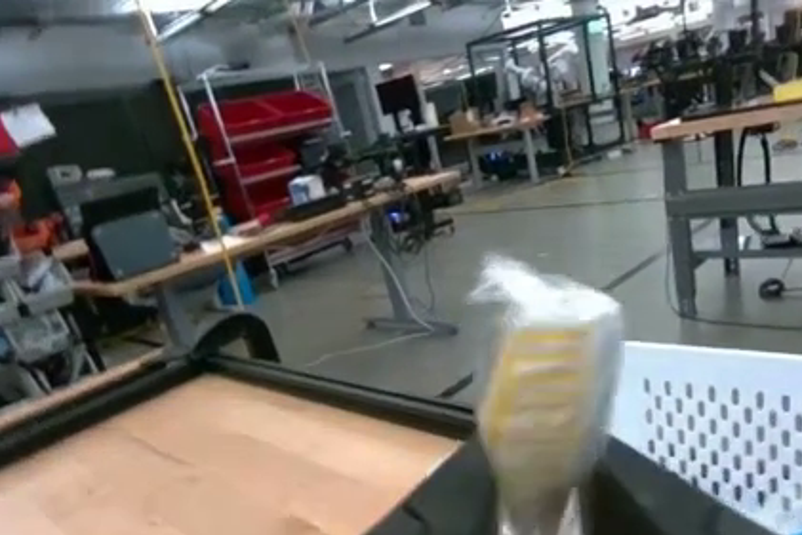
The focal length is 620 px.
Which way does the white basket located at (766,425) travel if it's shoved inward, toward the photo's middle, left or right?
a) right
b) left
b
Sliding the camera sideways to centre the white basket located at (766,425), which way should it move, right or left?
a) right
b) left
a
